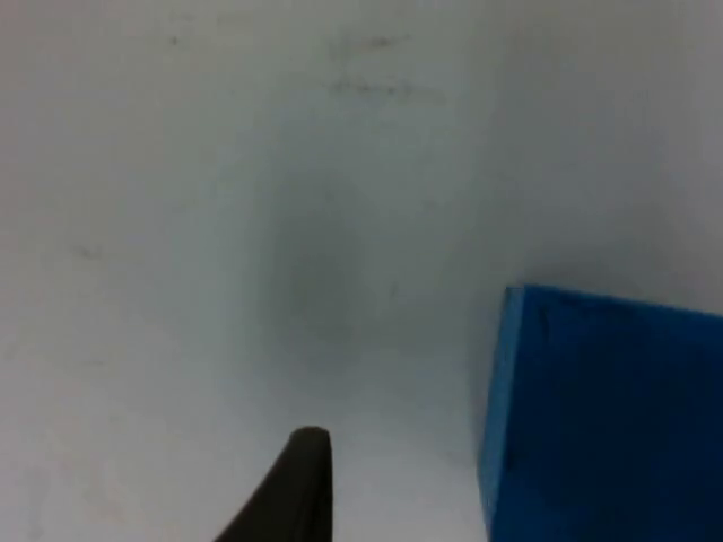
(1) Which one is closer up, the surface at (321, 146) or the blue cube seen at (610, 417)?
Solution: blue cube seen at (610, 417)
